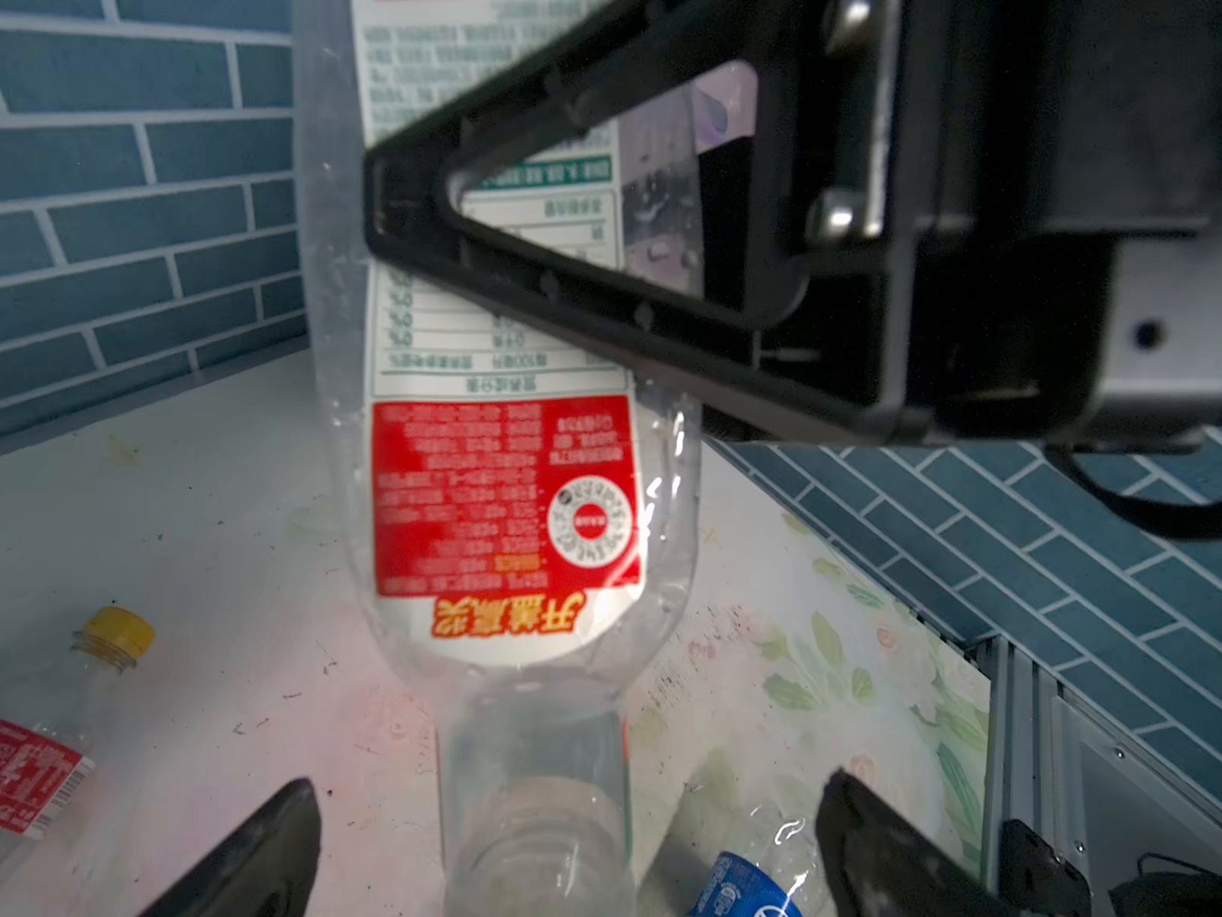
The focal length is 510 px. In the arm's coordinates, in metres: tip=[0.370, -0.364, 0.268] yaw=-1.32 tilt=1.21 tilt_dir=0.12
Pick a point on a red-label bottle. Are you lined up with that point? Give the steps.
Red-label bottle: at (502, 493)
Spot straight below the gripper: (410, 905)
Error right in the picture ≈ -0.024 m, ignoring height (the point only appears right of the landing spot because of the viewpoint)
Error up in the picture ≈ 0.036 m
Picture right, in the arm's axes = (cos(yaw), sin(yaw)) = (cos(-1.32), sin(-1.32)) = (0.248, -0.969)
Picture up, in the arm's axes = (-sin(yaw), cos(yaw)) = (0.969, 0.248)
Move = error right × picture right + error up × picture up = -0.024 × (0.248, -0.969) + 0.036 × (0.969, 0.248) = (0.029, 0.032) m
Goal = tip + move = (0.370, -0.364) + (0.029, 0.032) = (0.399, -0.332) m
Distance to move = √(0.029² + 0.032²) = 0.043 m
Lined up (within 0.02 m)? 0.043 ≥ 0.02, so no
